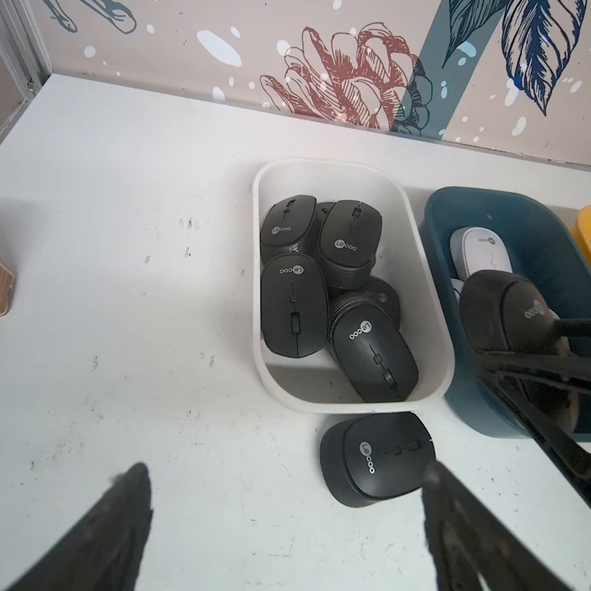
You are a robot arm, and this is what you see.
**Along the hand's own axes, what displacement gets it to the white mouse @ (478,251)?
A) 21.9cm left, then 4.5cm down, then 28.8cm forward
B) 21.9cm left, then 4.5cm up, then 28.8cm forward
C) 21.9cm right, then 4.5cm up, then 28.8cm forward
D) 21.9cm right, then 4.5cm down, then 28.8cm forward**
D

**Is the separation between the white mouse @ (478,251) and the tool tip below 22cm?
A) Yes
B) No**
B

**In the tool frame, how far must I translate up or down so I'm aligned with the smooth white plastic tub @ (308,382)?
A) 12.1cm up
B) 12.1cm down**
B

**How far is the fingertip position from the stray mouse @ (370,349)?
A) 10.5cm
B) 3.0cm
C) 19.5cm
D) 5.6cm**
C

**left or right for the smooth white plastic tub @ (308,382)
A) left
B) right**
B

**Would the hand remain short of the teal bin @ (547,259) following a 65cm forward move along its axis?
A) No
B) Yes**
A

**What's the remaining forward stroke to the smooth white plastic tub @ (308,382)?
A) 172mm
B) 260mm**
A

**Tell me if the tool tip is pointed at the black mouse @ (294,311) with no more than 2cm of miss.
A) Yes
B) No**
B

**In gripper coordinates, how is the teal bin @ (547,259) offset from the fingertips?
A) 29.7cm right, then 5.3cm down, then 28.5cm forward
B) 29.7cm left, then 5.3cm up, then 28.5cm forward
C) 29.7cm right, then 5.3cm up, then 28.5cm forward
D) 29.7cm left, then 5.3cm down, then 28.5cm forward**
A

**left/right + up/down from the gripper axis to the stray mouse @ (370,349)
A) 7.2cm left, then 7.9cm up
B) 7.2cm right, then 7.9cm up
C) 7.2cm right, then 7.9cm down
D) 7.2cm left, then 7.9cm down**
C

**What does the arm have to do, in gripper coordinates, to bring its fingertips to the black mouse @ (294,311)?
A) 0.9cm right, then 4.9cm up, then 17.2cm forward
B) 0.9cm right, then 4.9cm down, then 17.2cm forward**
B

